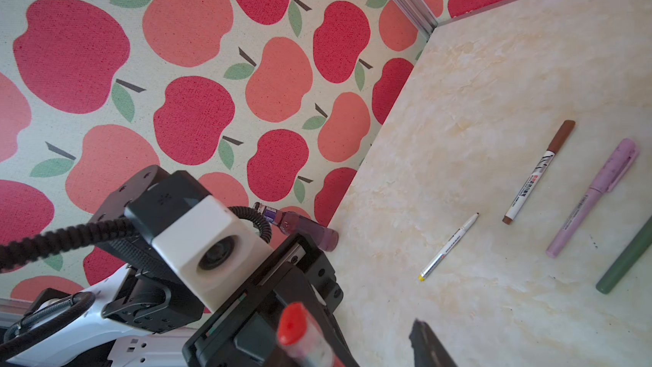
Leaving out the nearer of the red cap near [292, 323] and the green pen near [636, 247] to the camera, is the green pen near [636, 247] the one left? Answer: yes
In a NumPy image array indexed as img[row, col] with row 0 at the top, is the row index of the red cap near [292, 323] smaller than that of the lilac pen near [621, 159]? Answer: no
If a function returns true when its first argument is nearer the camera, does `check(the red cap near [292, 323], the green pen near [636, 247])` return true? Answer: yes
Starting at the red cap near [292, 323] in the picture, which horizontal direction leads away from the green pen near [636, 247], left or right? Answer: left
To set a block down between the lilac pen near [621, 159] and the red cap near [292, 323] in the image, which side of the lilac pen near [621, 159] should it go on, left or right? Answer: left
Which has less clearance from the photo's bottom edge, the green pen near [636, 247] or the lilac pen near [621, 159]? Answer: the green pen
